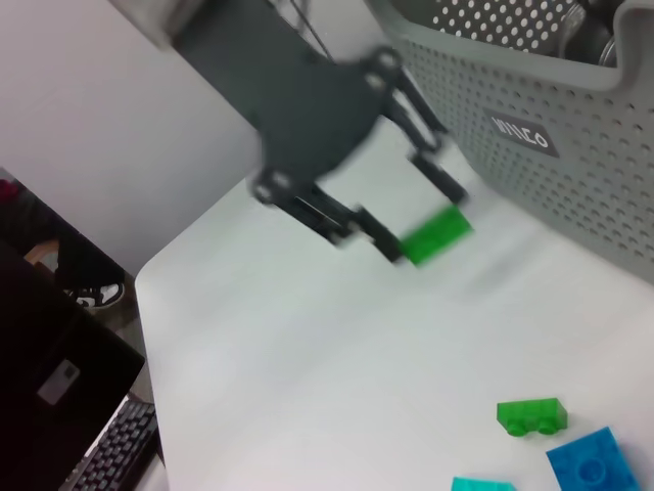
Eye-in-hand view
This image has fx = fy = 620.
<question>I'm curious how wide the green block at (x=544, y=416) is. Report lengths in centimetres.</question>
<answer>Maybe 1.4 centimetres.</answer>
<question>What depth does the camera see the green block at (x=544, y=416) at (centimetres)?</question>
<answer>30.4 centimetres, roughly.</answer>
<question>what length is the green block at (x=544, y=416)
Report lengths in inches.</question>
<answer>1.3 inches end to end.</answer>
